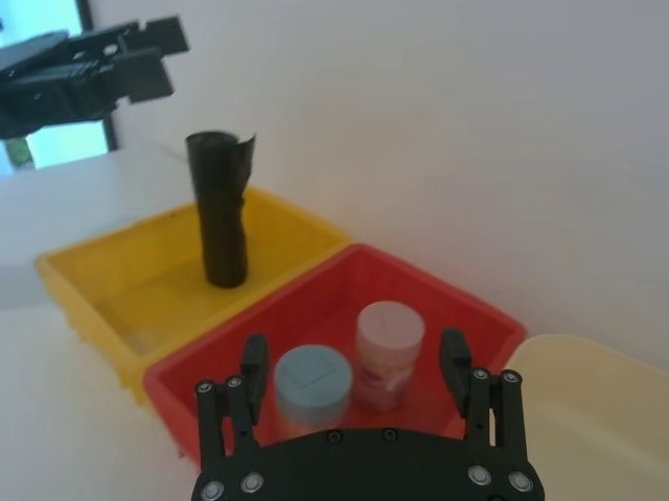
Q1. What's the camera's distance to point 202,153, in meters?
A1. It's roughly 0.364 meters from the lens.

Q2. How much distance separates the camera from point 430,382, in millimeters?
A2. Roughly 365 millimeters.

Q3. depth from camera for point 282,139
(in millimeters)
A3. The camera is 552 millimeters from point 282,139.

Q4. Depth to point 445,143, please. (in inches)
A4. It's about 16.1 inches away.

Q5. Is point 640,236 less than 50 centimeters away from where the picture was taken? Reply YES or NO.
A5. YES

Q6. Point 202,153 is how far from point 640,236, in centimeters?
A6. They're about 37.0 centimeters apart.

